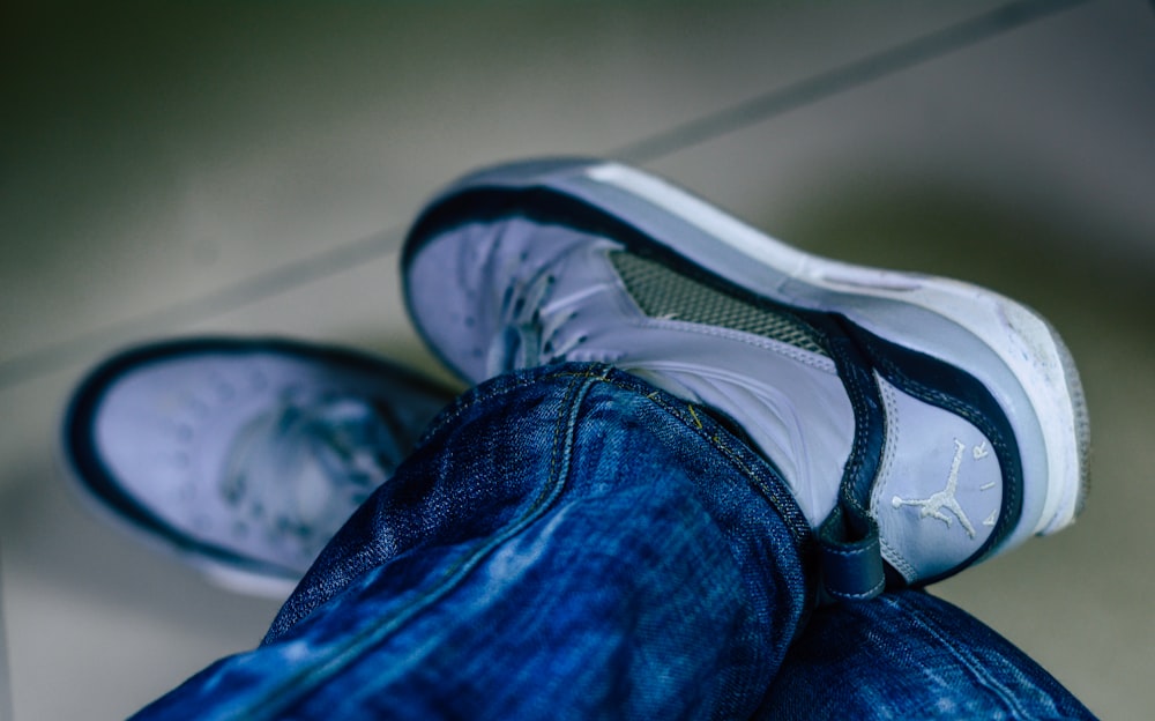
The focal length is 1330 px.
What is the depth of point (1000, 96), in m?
0.664
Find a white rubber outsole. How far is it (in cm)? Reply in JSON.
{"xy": [928, 295], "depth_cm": 53.6}
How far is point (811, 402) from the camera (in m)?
0.484
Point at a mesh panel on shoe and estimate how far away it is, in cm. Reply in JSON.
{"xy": [707, 303], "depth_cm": 55.4}
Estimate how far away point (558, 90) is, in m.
0.706
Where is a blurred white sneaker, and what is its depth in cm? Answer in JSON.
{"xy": [244, 448], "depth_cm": 70.1}
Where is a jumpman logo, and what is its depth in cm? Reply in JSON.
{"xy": [943, 498], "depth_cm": 47.4}
